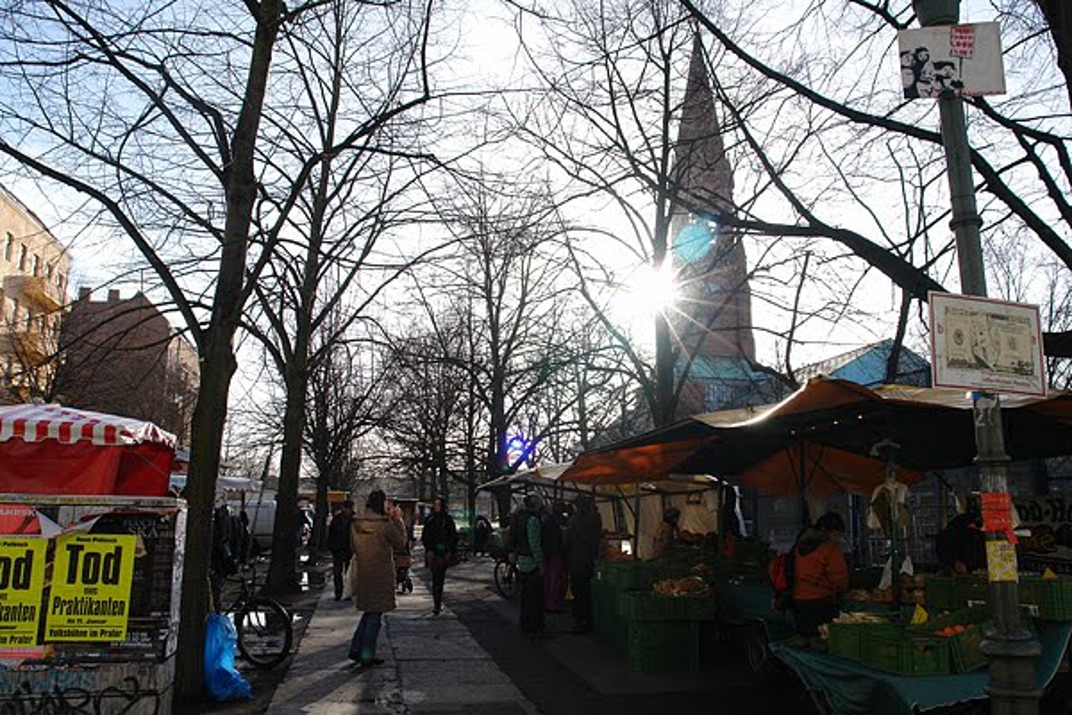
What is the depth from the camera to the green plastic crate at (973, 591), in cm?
759.0
